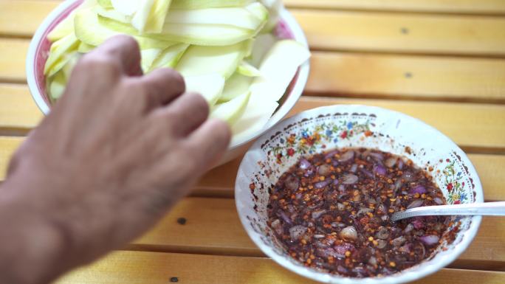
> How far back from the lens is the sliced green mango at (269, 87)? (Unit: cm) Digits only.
60.1
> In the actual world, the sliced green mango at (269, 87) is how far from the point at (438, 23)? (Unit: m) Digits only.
0.211
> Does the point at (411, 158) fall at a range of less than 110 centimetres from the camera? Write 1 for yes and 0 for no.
1
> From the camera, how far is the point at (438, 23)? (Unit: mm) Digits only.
733
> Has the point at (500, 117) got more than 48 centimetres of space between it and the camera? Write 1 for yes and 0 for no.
1
